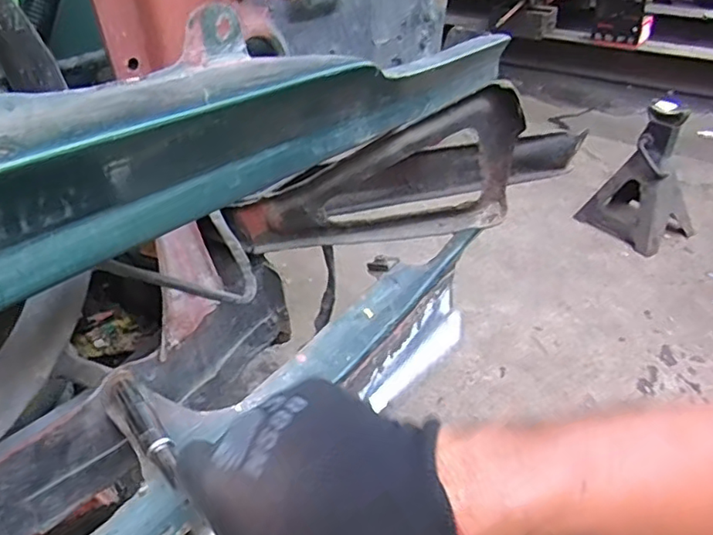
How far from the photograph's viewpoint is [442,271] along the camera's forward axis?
529 mm

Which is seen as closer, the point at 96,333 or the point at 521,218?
the point at 96,333

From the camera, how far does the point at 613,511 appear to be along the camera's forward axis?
10.52 inches

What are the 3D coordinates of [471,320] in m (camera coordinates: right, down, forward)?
(0.276, 0.127, 1.441)

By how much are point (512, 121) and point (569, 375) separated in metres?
1.032

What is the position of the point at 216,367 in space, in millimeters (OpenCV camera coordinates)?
(-107, 76, 447)

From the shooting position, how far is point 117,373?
373mm

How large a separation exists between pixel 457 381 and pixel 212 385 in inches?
35.94

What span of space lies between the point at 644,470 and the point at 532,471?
0.052m

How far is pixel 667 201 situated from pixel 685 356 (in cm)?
58.7

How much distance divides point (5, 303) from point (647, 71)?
279.8cm

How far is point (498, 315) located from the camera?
58.50 inches

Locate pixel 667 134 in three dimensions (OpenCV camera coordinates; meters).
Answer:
(0.836, -0.360, 1.619)

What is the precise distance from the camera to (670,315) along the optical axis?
1.476m

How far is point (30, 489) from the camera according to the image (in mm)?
345

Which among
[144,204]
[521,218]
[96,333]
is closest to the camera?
[144,204]

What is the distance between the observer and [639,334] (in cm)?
142.9

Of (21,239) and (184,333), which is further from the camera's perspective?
(184,333)

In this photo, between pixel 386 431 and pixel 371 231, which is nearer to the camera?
pixel 386 431

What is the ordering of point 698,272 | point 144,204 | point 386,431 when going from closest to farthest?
point 144,204, point 386,431, point 698,272

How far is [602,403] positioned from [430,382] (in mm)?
359

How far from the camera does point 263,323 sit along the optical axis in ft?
1.562

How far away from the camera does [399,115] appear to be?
1.273ft
